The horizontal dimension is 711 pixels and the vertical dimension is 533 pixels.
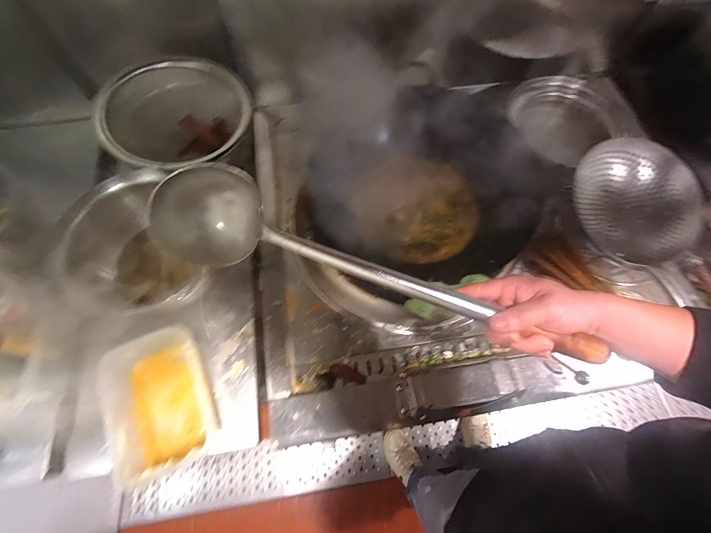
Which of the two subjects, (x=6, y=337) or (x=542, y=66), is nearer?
(x=6, y=337)

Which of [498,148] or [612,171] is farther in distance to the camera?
[612,171]

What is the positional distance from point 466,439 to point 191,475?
3.439 ft

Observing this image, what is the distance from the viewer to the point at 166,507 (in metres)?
1.148

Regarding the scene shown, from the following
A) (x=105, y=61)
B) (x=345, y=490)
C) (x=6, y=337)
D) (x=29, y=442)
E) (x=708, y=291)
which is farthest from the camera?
(x=345, y=490)

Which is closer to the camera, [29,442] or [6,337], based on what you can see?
[6,337]

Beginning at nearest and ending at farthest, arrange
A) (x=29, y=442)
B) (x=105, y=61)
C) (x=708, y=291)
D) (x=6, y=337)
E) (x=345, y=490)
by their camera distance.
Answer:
(x=6, y=337) < (x=29, y=442) < (x=708, y=291) < (x=105, y=61) < (x=345, y=490)

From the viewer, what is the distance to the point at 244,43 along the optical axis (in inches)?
29.44

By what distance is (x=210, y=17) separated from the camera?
2.277 feet

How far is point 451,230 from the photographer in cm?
66.4

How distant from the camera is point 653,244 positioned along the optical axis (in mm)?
721

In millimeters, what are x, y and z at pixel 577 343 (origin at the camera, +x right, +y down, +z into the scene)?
(228, 79, 332)

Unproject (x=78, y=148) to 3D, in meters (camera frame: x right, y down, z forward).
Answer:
(-0.656, -0.281, 0.764)

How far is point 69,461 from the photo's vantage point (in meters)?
0.549

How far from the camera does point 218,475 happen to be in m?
1.186

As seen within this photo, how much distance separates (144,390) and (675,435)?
711 mm

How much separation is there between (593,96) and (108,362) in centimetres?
125.7

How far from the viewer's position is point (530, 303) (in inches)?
12.62

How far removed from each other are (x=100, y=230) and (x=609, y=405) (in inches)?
75.40

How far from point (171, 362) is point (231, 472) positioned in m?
0.871

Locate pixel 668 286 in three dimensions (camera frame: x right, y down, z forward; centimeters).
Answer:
(61.8, 4.0, 63.6)

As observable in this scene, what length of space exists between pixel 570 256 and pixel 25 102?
1409 millimetres

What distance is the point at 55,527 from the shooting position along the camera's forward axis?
96.7 cm
